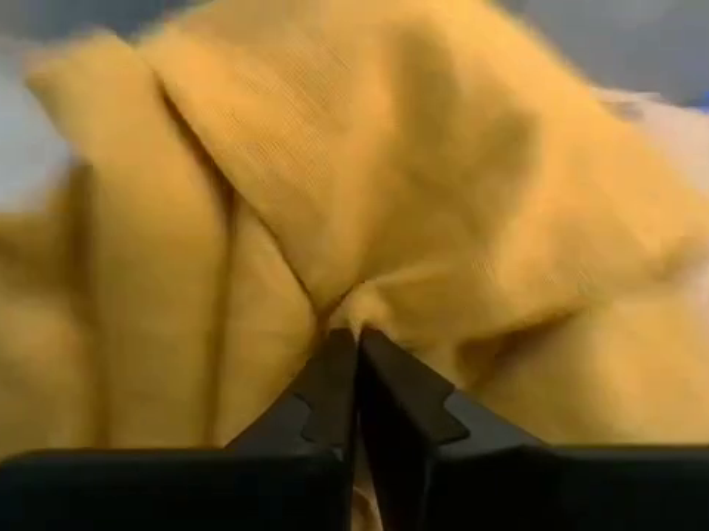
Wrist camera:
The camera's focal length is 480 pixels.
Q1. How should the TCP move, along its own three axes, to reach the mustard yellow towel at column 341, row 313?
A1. 4 mm left / 7 mm up / 2 mm forward

